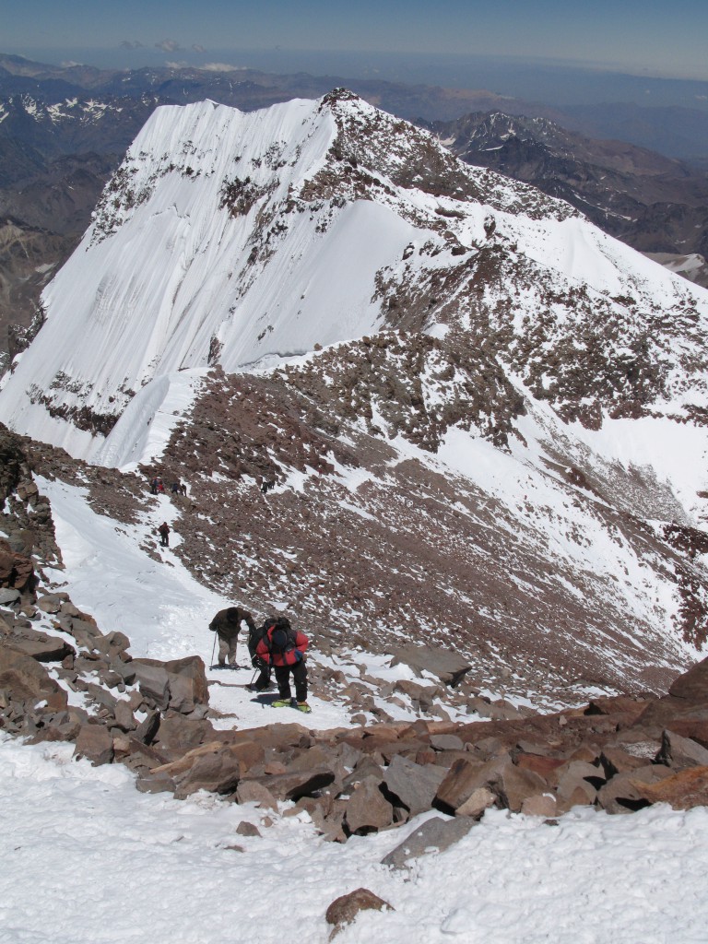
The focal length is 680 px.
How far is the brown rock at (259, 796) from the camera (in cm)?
582.0
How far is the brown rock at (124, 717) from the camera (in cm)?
703.1
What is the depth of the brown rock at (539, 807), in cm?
504.7
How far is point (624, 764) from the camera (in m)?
5.47
